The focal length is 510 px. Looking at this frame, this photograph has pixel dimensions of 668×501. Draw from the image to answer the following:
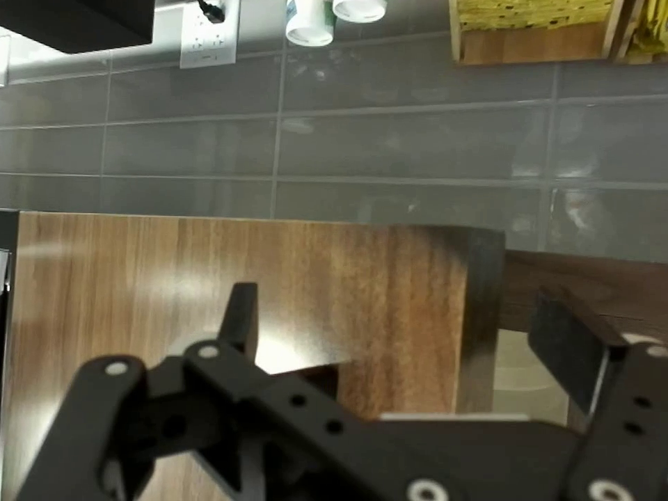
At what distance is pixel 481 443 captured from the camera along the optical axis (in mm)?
93

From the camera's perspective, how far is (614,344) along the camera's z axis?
0.13m

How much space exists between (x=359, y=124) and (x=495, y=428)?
70.4cm

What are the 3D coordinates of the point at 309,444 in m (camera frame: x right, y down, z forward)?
(-0.004, 0.031, 0.081)

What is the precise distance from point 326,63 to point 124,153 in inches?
17.19

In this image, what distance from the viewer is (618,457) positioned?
3.15 inches

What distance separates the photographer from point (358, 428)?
0.09m

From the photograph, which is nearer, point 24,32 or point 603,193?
point 603,193

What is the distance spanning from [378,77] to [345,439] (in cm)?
73.1

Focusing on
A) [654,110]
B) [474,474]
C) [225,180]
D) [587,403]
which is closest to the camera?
[474,474]

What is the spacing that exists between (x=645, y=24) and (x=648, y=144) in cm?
13.6

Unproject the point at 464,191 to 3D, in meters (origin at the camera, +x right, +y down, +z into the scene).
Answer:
(0.175, -0.079, 0.703)

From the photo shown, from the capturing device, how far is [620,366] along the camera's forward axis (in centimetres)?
11.7

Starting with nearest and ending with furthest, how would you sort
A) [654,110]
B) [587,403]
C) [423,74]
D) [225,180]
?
[587,403], [654,110], [423,74], [225,180]

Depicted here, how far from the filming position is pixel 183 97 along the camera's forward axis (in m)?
0.90

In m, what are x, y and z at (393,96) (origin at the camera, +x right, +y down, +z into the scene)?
(0.084, -0.222, 0.744)

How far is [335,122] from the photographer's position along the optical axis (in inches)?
30.75

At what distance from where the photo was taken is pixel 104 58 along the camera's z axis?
983 mm

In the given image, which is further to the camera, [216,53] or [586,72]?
[216,53]

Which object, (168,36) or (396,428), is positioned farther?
(168,36)

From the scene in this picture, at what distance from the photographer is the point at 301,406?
9.0 centimetres

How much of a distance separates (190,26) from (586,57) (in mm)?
640

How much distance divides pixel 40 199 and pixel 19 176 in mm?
95
